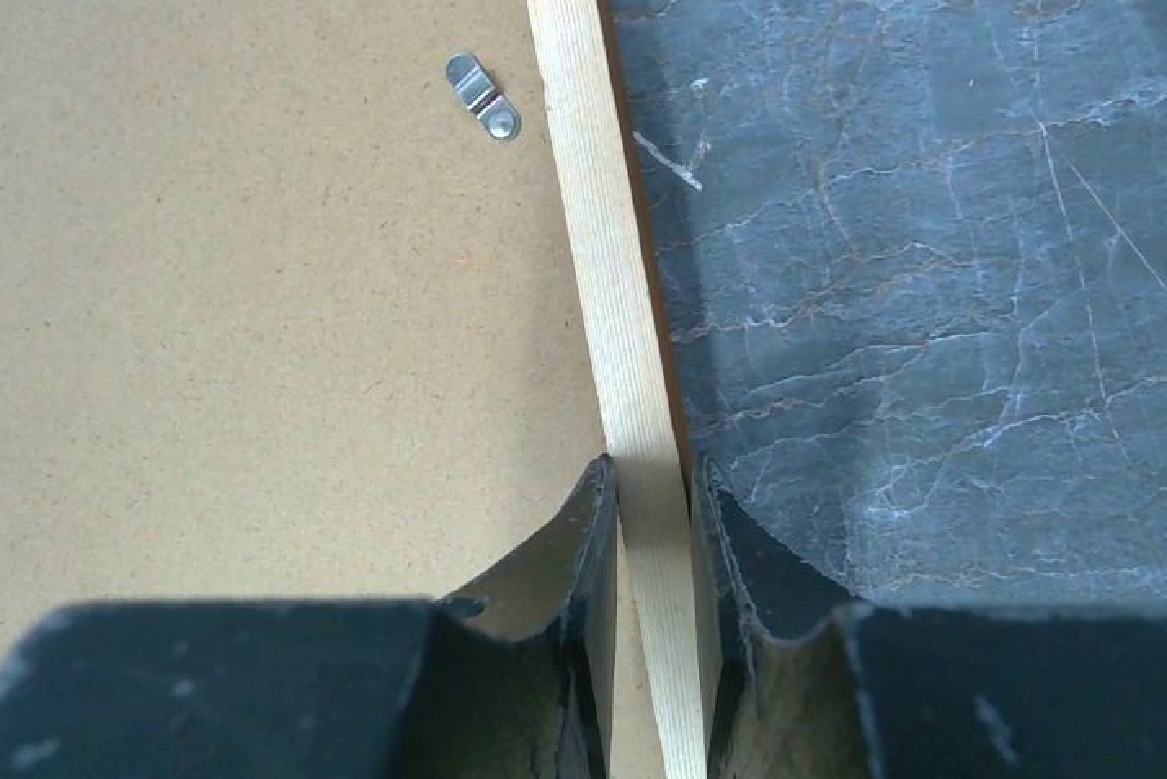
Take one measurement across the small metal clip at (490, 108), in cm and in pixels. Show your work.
Real span ≈ 2.3 cm
Endpoints: (450, 57), (513, 137)
Apparent span = √((513 − 450)² + (137 − 57)²) = 102 px
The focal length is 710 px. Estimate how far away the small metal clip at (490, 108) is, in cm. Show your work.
Depth = focal length × real span ÷ apparent span = 710 × 2.3 ÷ 102 = 16.0 cm
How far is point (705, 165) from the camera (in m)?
0.16
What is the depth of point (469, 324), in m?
0.16
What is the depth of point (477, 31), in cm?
15.7
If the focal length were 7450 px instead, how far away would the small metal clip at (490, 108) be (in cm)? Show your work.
Depth = focal length × real span ÷ apparent span = 7450 × 2.3 ÷ 102 = 168.0 cm
